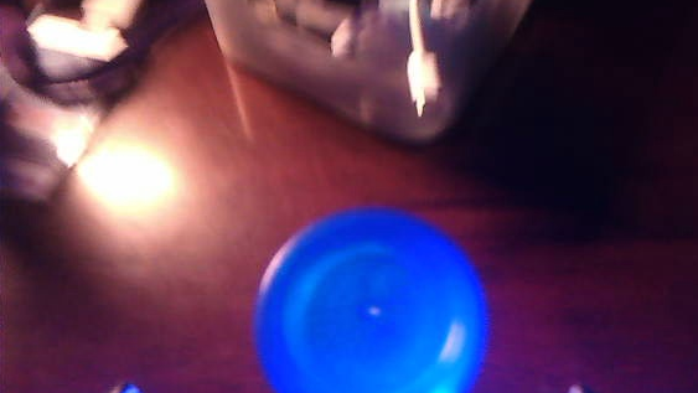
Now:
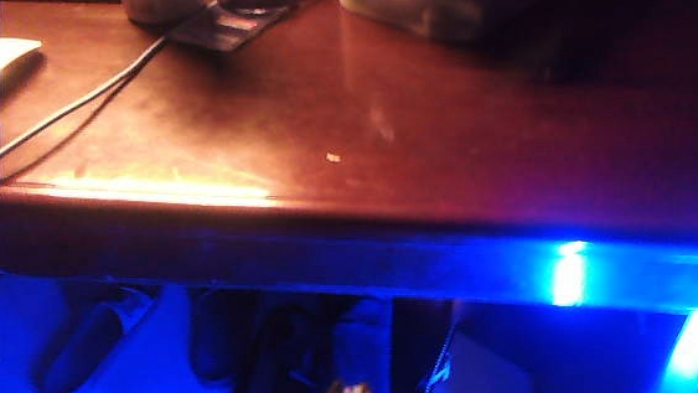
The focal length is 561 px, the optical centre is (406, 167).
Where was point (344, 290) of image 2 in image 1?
out of view
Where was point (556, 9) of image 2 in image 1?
[547, 35]
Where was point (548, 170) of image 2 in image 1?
out of view
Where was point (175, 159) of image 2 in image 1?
out of view
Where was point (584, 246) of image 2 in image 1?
out of view
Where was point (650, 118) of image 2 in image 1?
out of view
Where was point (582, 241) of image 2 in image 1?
out of view
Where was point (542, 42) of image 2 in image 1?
[537, 126]
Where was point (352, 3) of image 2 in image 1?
[239, 52]
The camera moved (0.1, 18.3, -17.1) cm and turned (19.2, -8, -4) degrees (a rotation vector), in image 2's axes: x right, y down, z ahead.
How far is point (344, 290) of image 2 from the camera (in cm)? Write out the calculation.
Same point in image 1: out of view, so can't triangulate
Depth ≈ 31.5 cm
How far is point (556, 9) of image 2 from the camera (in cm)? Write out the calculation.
Same point in image 1: (547, 35)
Lens distortion: small
Corrected for the turn = (547, 35) rotated by (-19.2, 8, 4) degrees = (633, 237)
Parallax in y = 237 − 9 = 228 px
Pixels from centre = 237 − 167 = 70 px
Depth = (focal length × move down − pixels from centre × move ahead) ÷ parallax = (561 × 18.3 − 70 × (-17.1)) ÷ 228 = (10266.3 − (-1197)) ÷ 228 = 11463.3 ÷ 228 = 50.3 cm
